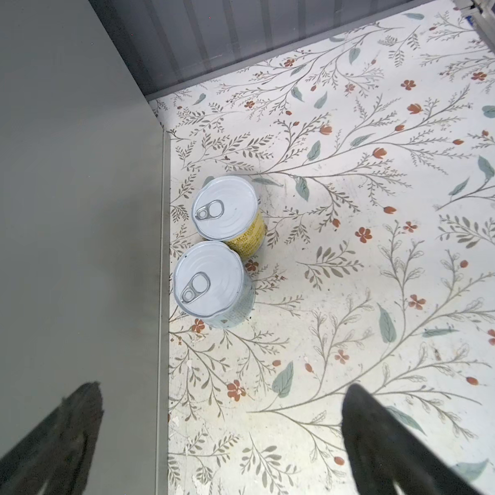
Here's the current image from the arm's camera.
Prompt: Along the gripper's forward direction, how far do the fingertips have left to the pale-label can at (x=210, y=279) (centimeters)? Digits only.
Response: 16.9

Prompt: Along the approach axis only, how far from the fingertips to the yellow-label can at (x=225, y=209) (centimeters)? Digits only.
Response: 22.2

Prompt: Hey, is the hand aimed at the yellow-label can at (x=225, y=209) to within about 4 cm? (yes/no)
Response: Yes.

